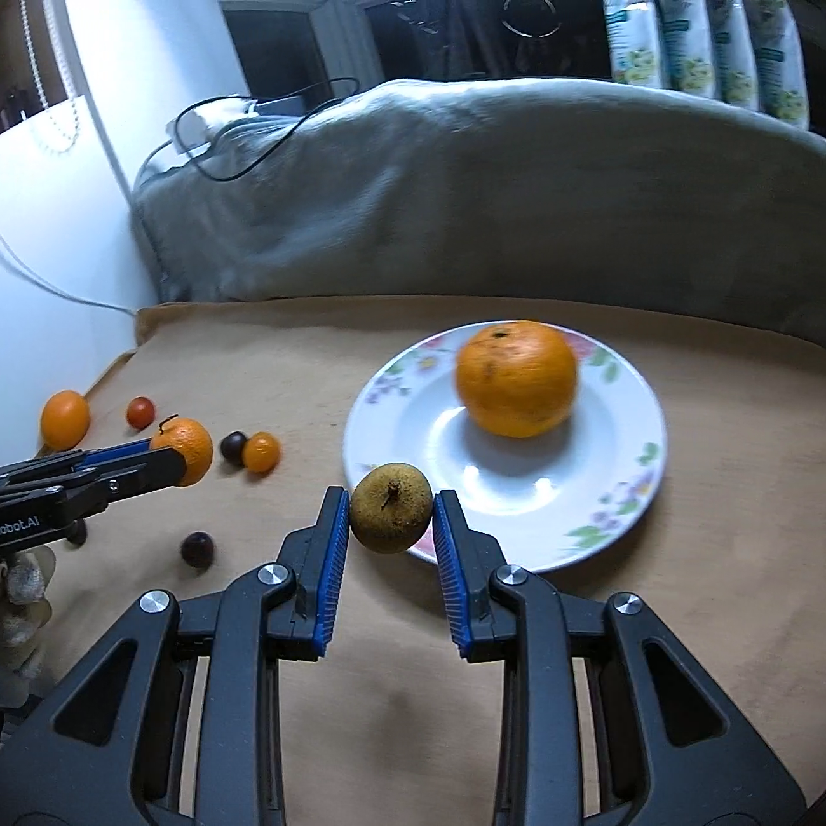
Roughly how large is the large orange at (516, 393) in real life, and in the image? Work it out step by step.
True size ~ 6.6 cm
Edge pixels: (516, 321), (516, 439)
Size in pixels = 439 - 321 = 118 px
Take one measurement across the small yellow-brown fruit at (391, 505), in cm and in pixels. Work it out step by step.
True size ~ 2.8 cm
Edge pixels: (391, 463), (392, 553)
Size in pixels = sqrt((392 - 391)**2 + (553 - 463)**2) = 90 px
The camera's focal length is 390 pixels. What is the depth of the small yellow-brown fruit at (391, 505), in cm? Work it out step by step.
Depth = focal length * true size / size in pixels = 390 * 2.8 / 90 = 12.1 cm
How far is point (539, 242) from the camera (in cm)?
25.7
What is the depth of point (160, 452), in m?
0.16
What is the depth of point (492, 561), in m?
0.09
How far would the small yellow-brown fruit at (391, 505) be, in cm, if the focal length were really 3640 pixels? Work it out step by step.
Depth = focal length * true size / size in pixels = 3640 * 2.8 / 90 = 113.2 cm
